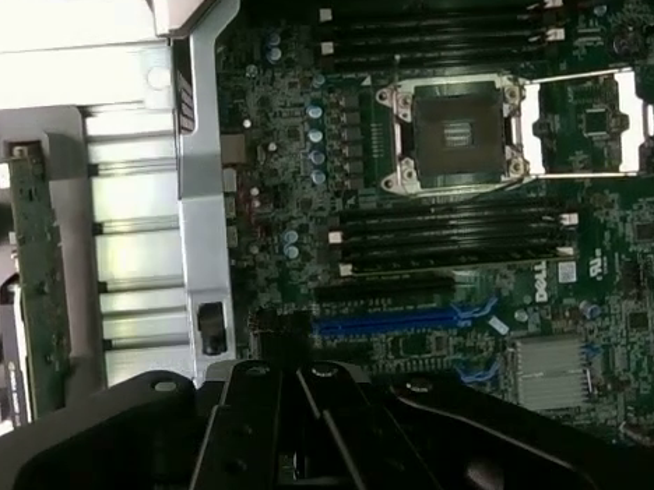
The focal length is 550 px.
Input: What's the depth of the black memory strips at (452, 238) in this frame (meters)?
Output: 0.354 meters
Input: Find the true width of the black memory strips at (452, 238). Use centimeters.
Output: 3.9 centimeters
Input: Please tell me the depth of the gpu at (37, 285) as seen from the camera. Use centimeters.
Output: 30.6 centimeters
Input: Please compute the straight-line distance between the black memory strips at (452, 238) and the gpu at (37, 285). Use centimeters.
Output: 25.5 centimeters
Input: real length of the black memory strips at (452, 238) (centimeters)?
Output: 15.6 centimeters
